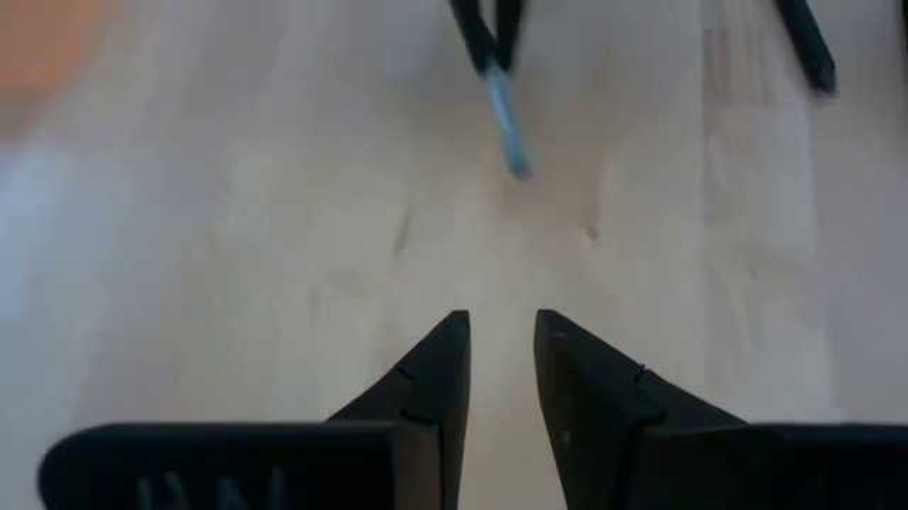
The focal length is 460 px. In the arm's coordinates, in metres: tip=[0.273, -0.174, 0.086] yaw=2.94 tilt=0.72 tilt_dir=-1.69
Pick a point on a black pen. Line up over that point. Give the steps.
Black pen: at (812, 50)
Where the gripper would land: (497, 383)
Error right in the picture ≈ 0.157 m
Error up in the picture ≈ 0.154 m
Picture right, in the arm's axes = (cos(yaw), sin(yaw)) = (cos(2.94), sin(2.94)) = (-0.980, 0.200)
Picture up, in the arm's axes = (-sin(yaw), cos(yaw)) = (-0.200, -0.980)
Move = error right × picture right + error up × picture up = 0.157 × (-0.980, 0.200) + 0.154 × (-0.200, -0.980) = (-0.185, -0.120) m
Goal = tip + move = (0.273, -0.174) + (-0.185, -0.120) = (0.088, -0.294) m
Length of the move = √((-0.185)² + (-0.120)²) = 0.221 m
Lined up already (within 0.02 m)? 0.221 ≥ 0.02, so no
